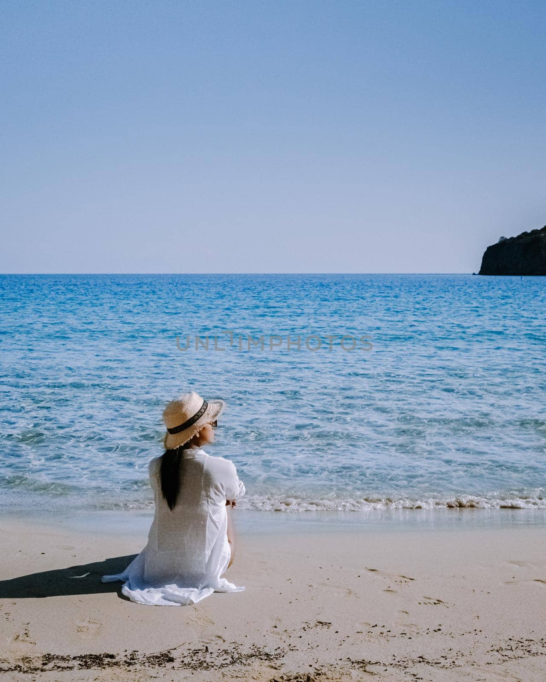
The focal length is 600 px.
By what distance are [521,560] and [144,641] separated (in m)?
2.70

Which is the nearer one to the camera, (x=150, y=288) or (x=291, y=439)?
(x=291, y=439)

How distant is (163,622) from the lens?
3.24 metres

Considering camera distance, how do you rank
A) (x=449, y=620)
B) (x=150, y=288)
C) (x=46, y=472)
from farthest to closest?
(x=150, y=288) > (x=46, y=472) > (x=449, y=620)

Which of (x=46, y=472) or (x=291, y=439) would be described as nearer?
(x=46, y=472)

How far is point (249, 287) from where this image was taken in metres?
78.8

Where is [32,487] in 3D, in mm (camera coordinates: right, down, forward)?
(-2518, 1535, 6266)

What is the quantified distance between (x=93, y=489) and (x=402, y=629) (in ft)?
13.1

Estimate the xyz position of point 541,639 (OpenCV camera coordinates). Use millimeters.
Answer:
(1386, 1537, 3082)

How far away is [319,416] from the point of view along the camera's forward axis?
30.6 feet

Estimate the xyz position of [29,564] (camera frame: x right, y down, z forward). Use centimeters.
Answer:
(-168, 155, 414)

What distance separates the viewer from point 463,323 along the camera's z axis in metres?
25.9

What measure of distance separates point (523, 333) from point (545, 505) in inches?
662

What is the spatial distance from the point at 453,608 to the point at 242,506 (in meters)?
2.65

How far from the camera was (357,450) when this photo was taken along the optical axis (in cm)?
762

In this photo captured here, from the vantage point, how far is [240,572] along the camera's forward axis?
13.3 ft

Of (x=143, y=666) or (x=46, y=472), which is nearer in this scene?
(x=143, y=666)

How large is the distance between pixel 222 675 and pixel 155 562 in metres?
1.07

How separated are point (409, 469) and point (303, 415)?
278 cm

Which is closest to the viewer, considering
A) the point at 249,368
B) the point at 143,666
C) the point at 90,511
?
the point at 143,666

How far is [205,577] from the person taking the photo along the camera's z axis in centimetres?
365

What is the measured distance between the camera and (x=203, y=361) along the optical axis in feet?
49.7

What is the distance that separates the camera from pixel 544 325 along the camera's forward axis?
2433 centimetres
